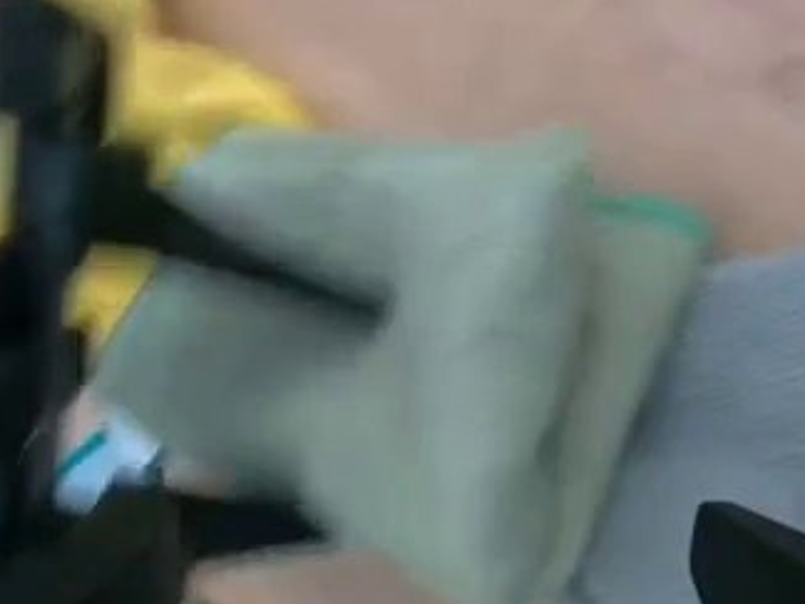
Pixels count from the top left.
Determine the vertical component, in the gripper camera image, of the yellow towel at (187, 93)'s offset from the gripper's pointing line. Give it in m. up by 0.058
In the direction the fingers point, how far is the yellow towel at (187, 93) ahead of the jaws (m)? Digits only. 0.210
Looking at the image, does the yellow towel at (187, 93) sit to the right of the end effector? no
